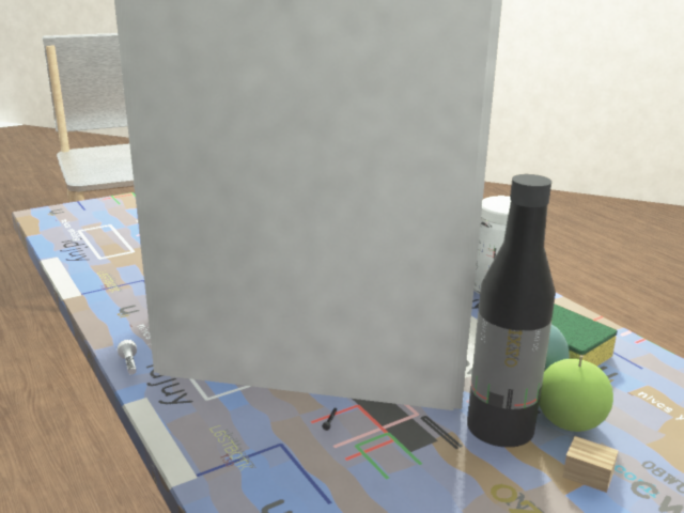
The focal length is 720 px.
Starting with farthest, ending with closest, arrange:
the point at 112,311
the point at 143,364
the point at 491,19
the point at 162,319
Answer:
the point at 112,311
the point at 143,364
the point at 162,319
the point at 491,19

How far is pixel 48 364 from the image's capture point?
2135 mm

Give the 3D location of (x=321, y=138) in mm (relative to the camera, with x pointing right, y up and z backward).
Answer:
(-17, 96, -588)

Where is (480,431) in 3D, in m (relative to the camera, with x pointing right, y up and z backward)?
(0.120, -0.152, -0.628)

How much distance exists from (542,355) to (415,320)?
0.112 m

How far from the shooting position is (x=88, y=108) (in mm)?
2530

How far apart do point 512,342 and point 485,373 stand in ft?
0.134

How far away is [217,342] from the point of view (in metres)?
0.688

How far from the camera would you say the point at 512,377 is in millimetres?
594

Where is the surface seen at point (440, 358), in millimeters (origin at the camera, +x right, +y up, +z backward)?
(89, -92, -650)

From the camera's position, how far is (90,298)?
2.828ft

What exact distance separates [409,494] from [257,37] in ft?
1.237

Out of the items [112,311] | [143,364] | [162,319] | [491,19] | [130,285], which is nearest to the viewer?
[491,19]

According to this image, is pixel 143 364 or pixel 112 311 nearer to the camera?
pixel 143 364

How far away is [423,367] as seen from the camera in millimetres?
657

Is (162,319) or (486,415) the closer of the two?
(486,415)

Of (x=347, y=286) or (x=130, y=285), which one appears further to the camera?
(x=130, y=285)

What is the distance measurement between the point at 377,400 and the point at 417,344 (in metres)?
0.073

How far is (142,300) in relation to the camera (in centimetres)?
85.9

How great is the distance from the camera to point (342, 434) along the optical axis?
2.085 feet

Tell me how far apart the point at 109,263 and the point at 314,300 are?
16.36 inches

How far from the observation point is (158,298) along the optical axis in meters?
0.680

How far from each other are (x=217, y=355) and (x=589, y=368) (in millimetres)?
341
